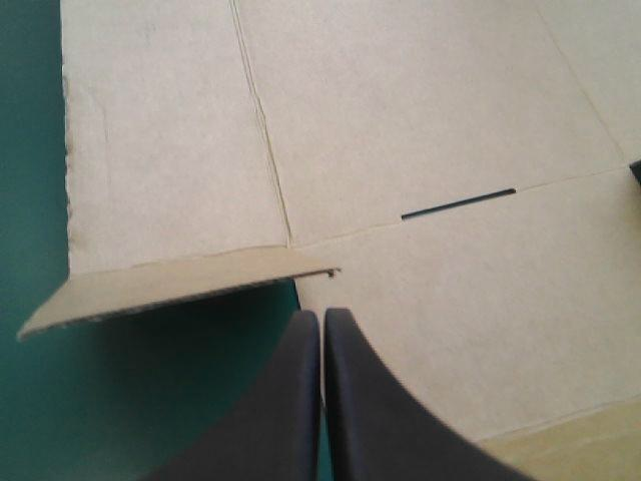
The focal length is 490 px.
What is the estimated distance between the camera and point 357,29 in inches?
11.83

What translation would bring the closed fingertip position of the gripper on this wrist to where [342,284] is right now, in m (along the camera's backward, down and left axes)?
(-0.116, 0.001, -0.010)

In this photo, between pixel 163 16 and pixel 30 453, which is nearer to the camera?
pixel 30 453

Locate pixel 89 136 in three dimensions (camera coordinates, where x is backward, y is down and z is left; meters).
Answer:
(-0.276, -0.044, 0.126)

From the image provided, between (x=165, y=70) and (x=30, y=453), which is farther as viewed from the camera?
(x=165, y=70)

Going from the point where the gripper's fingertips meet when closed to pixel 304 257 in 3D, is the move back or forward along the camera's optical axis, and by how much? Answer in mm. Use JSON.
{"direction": "forward", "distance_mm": 120}

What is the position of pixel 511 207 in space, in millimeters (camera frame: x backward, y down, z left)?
(-247, -4, -97)

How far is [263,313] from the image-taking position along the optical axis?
23.1 cm

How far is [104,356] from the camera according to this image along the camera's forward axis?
0.227 metres

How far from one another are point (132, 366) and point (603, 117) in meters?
0.267

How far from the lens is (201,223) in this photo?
0.824 ft

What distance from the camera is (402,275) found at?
0.236 metres

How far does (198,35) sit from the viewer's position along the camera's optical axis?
0.304m

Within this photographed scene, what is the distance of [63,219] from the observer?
0.843ft

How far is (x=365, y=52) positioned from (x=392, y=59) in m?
0.017

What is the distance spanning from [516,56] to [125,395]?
0.885 feet

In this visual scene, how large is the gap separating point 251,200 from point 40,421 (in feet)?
0.444

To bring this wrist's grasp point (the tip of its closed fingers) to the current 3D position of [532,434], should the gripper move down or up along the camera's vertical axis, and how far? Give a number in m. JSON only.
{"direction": "down", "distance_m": 0.058}

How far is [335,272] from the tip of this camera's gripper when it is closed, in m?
0.118

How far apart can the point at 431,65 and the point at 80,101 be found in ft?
0.663

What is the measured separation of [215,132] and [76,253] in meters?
0.094

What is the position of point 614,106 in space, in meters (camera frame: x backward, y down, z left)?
(-0.269, -0.059, -0.160)

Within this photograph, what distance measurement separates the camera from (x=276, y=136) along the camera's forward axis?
27.2 cm

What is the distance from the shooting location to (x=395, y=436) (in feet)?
0.222
